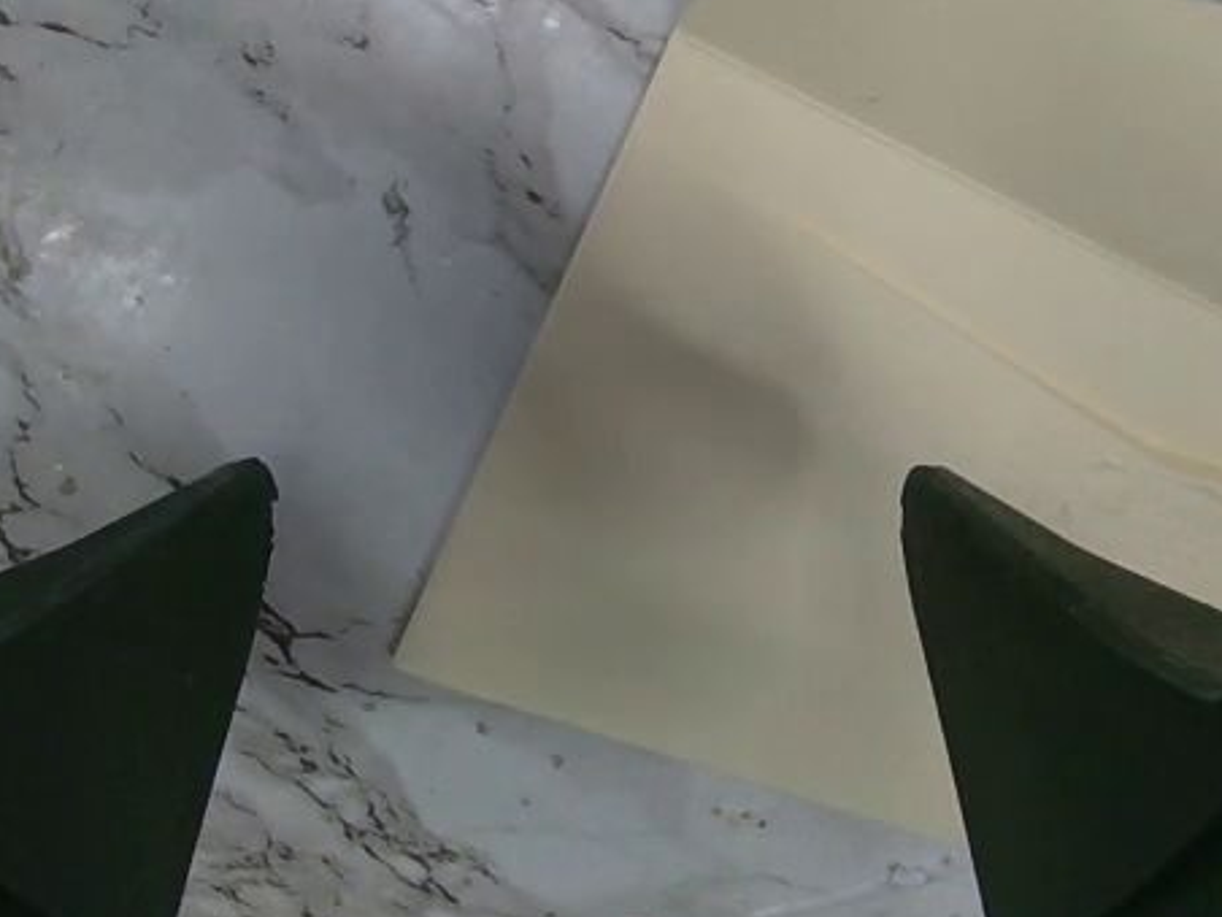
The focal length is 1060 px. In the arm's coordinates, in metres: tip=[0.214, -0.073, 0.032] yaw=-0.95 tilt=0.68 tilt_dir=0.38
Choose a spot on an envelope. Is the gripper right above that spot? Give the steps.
Envelope: pixel (1126, 261)
Where the gripper would land: (565, 444)
Gap right in the image ≈ 0.096 m
Gap up in the image ≈ 0.027 m
Image right, in the arm's axes = (cos(yaw), sin(yaw)) = (cos(-0.95), sin(-0.95)) = (0.582, -0.813)
Image up, in the arm's axes = (-sin(yaw), cos(yaw)) = (0.813, 0.582)
Move = gap right * image right + gap up * image up = 0.096 * (0.582, -0.813) + 0.027 * (0.813, 0.582) = (0.078, -0.062) m
Goal = tip + move = (0.214, -0.073) + (0.078, -0.062) = (0.292, -0.135) m
Distance to move = sqrt(0.078^2 + (-0.062)^2) = 0.100 m
Lined up (within 0.02 m)? 0.100 >= 0.02, so no
